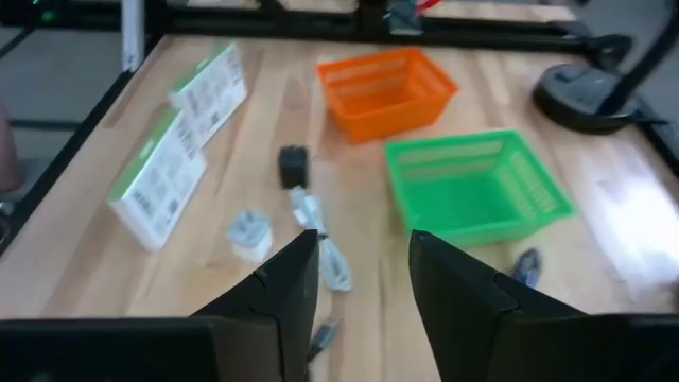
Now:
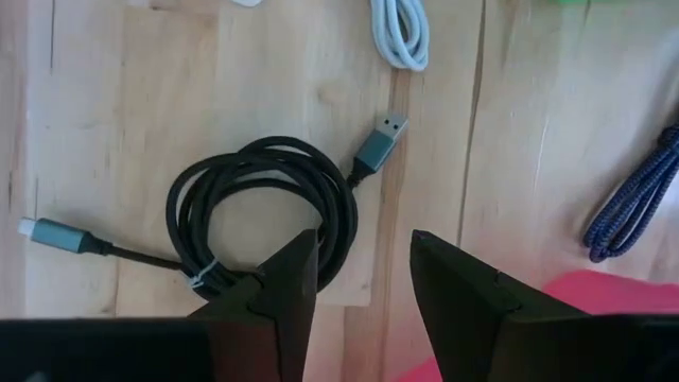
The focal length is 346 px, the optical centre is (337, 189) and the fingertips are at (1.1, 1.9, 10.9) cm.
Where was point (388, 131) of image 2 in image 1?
[330, 323]
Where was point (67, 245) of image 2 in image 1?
out of view
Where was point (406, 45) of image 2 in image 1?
[338, 277]
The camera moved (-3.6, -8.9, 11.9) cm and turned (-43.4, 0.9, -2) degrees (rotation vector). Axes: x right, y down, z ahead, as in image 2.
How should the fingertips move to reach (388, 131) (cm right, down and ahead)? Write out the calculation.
Match in image 1: (330, 323)
Lens distortion: small
Without the rotation = (330, 323) rotated by (43.4, -0.9, 2) degrees = (324, 47)
Parallax in y = 47 - 131 = -84 px
Pixels from centre = 47 - 189 = -142 px
Depth = (focal length · move down - pixels from centre · move ahead) / parallax = (346 · (-8.9) - (-142) · 11.9) / (-84) = (-3079.4 - (-1689.8)) / (-84) = -1389.6 / (-84) = 16.5 cm
Right of the camera = (x - centre x) · depth / focal length = (388 - 337) · 16.5 / 346 = 2.4 cm
Down from the camera = (y - centre y) · depth / focal length = (131 - 189) · 16.5 / 346 = -2.8 cm
Offset = (right, down, depth) - fingertips = (2.4, -2.8, 16.5) - (1.1, 1.9, 10.9) = (1.3, -4.7, 5.6) cm
Would closing now pinch that exact spot? no
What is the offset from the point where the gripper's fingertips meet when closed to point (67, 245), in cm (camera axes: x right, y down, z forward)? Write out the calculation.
Match in image 1: out of view, so can't triangulate
Depth by eye ≈ 16.7 cm
Right of the camera ≈ -13.3 cm
Down from the camera ≈ 2.8 cm
Offset = (right, down, depth) - fingertips = (-13.3, 2.8, 16.7) - (1.1, 1.9, 10.9) = (-14.4, 0.9, 5.8) cm
Would closing now pinch that exact spot? no
